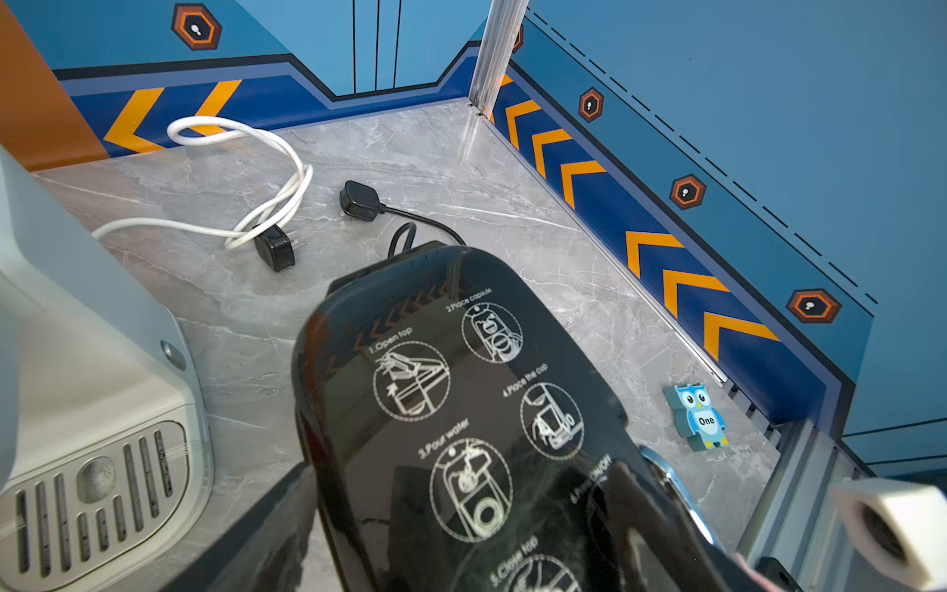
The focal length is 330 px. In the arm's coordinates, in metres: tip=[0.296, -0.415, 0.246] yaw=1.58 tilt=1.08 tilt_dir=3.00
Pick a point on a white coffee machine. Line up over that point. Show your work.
White coffee machine: at (106, 463)
Going straight down, the gripper lands at: (463, 478)
Error right in the picture: about -0.203 m
Error up in the picture: about 0.025 m
Picture right, in the arm's axes = (cos(yaw), sin(yaw)) = (cos(1.58), sin(1.58)) = (-0.009, 1.000)
Picture up, in the arm's axes = (-sin(yaw), cos(yaw)) = (-1.000, -0.009)
Move = error right * picture right + error up * picture up = -0.203 * (-0.009, 1.000) + 0.025 * (-1.000, -0.009) = (-0.023, -0.203) m
Target = tip + move = (0.296, -0.415) + (-0.023, -0.203) = (0.273, -0.618) m
Distance to move = sqrt((-0.023)^2 + (-0.203)^2) = 0.204 m
Lined up before moving (within 0.02 m)? 0.204 >= 0.02, so no
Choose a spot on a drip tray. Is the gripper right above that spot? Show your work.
Drip tray: at (87, 510)
Going straight down, the gripper lands at: (463, 478)
Error right in the picture: about -0.201 m
Error up in the picture: about -0.002 m
Picture right, in the arm's axes = (cos(yaw), sin(yaw)) = (cos(1.58), sin(1.58)) = (-0.009, 1.000)
Picture up, in the arm's axes = (-sin(yaw), cos(yaw)) = (-1.000, -0.009)
Move = error right * picture right + error up * picture up = -0.201 * (-0.009, 1.000) + (-0.002) * (-1.000, -0.009) = (0.004, -0.201) m
Target = tip + move = (0.296, -0.415) + (0.004, -0.201) = (0.300, -0.616) m
Distance to move = sqrt(0.004^2 + (-0.201)^2) = 0.201 m
Lined up (within 0.02 m)? 0.201 >= 0.02, so no
